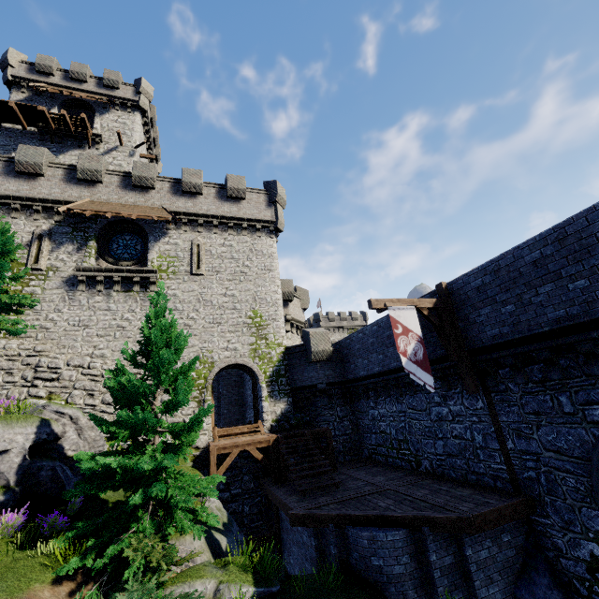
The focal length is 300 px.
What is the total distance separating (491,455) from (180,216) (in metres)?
20.5

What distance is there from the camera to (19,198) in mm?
17156

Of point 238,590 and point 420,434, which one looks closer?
point 238,590

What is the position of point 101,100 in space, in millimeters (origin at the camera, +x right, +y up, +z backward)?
(-17959, 18044, -27172)

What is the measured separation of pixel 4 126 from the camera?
2417 cm

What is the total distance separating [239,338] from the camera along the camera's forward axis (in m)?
18.7

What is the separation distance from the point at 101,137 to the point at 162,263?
16476 millimetres

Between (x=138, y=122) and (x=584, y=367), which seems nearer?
(x=584, y=367)

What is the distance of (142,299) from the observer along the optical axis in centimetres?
1769

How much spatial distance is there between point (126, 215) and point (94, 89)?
18.9m

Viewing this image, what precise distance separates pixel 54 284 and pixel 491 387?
21.2 m

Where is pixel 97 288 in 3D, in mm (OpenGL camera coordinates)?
(-11385, 608, -16906)

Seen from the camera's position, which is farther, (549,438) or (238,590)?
(549,438)

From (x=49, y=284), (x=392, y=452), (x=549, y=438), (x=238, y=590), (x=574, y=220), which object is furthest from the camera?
(x=49, y=284)

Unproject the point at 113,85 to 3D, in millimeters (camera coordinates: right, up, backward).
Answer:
(-17378, 20005, -28016)

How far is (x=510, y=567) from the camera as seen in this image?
8.34 m

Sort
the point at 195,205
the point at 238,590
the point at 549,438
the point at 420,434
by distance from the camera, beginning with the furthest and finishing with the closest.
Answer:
the point at 195,205, the point at 420,434, the point at 549,438, the point at 238,590

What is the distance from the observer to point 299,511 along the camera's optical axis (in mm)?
9938

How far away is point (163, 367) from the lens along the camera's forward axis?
9.01 m

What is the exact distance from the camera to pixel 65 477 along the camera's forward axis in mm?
9828

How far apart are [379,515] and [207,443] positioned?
10.2 metres

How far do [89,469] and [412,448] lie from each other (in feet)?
40.5

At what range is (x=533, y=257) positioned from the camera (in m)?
8.41
